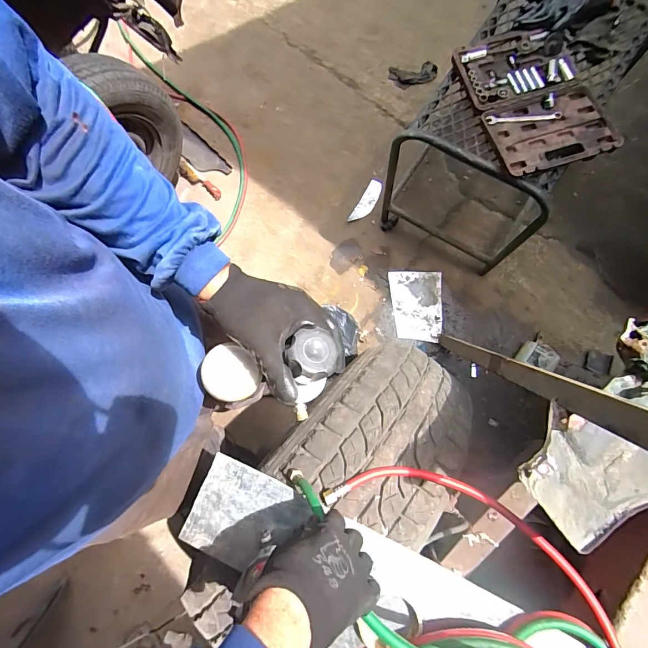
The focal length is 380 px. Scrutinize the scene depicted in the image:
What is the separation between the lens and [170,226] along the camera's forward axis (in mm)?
367

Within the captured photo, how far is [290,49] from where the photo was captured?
1718 mm

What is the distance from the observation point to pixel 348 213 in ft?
4.900

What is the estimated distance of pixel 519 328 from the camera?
135.1 cm

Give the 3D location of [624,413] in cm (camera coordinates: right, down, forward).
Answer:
(32.6, 9.7, 41.1)

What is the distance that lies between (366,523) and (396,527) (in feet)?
0.154

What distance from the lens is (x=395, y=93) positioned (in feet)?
5.476

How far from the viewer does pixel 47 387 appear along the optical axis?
22.4 cm

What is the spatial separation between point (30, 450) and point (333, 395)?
496 mm

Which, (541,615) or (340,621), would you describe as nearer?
(340,621)

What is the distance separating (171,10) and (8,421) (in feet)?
5.043

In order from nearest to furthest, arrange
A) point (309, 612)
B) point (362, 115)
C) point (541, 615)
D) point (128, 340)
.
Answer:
point (128, 340)
point (309, 612)
point (541, 615)
point (362, 115)

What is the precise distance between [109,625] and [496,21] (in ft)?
7.284

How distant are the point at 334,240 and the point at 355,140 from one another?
0.453m

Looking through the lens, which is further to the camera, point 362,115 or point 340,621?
point 362,115

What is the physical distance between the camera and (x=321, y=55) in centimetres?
168.2

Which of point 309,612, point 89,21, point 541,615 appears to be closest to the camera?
point 309,612

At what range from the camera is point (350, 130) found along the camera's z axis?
5.211 feet

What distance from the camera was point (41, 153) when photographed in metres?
0.315

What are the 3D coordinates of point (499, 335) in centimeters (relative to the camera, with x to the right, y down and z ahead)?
(62.5, 4.1, 135.2)

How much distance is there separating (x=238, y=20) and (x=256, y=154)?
0.717m

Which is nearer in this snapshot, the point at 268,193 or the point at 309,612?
the point at 309,612

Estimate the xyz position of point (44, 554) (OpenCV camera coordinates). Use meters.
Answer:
(-0.181, 0.149, 0.245)
